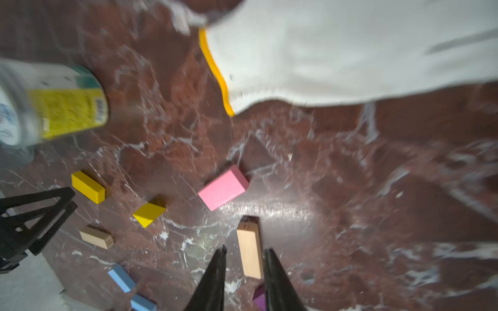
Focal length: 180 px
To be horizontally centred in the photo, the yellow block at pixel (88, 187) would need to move right.
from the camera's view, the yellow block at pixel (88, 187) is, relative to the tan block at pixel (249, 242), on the left.
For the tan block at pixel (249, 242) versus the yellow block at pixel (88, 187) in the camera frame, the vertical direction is down.
